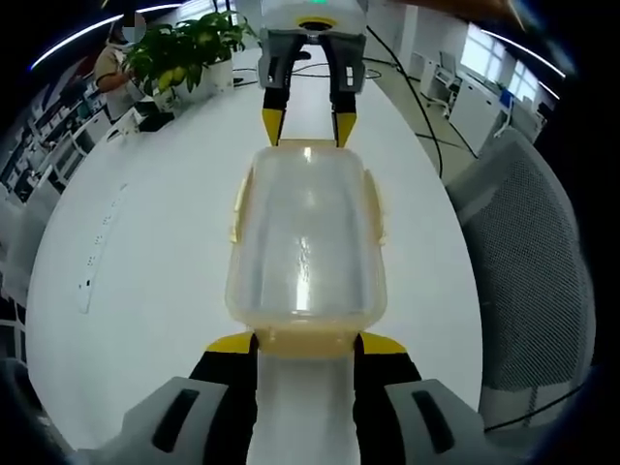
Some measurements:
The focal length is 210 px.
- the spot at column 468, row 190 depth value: 24 centimeters
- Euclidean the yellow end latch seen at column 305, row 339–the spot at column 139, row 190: 38 centimeters
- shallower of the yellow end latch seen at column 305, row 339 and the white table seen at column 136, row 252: the yellow end latch
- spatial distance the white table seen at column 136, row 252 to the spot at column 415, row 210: 39 centimeters
